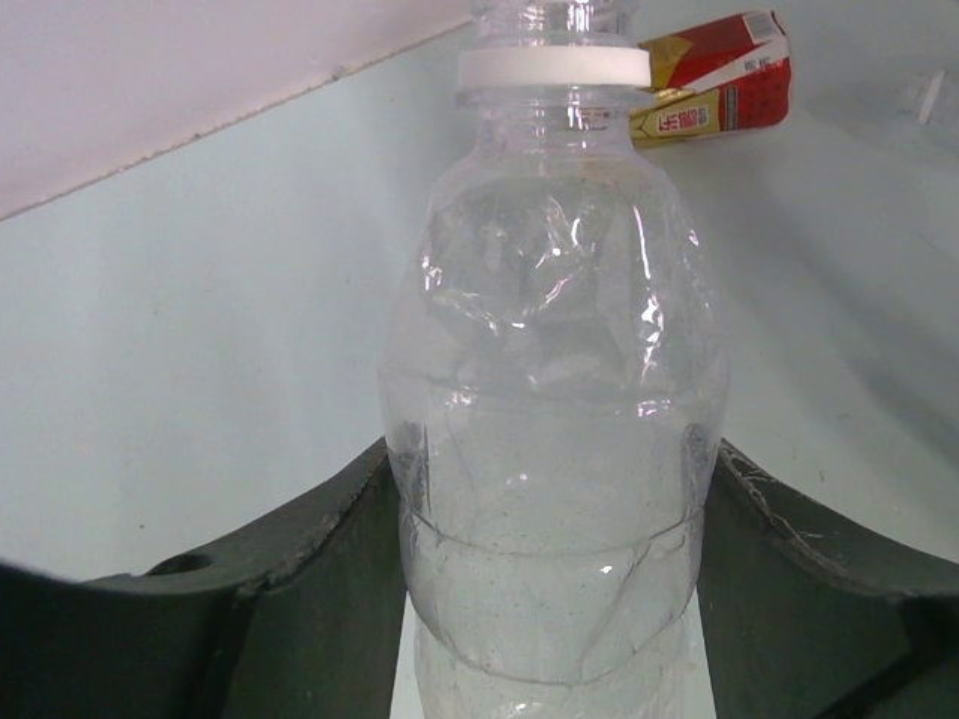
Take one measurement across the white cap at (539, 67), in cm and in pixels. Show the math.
Real size ≈ 2.9 cm
Edges: (458, 69), (649, 65)
Size in pixels = sqrt((649 - 458)^2 + (69 - 65)^2) = 191 px
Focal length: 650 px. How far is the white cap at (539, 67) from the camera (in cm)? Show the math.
Distance = focal length * real size / size in pixels = 650 * 2.9 / 191 = 9.9 cm
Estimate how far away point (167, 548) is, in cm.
38.4
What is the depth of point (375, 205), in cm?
48.7
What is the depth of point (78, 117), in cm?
53.3
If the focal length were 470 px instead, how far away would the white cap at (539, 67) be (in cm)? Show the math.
Distance = focal length * real size / size in pixels = 470 * 2.9 / 191 = 7.1 cm
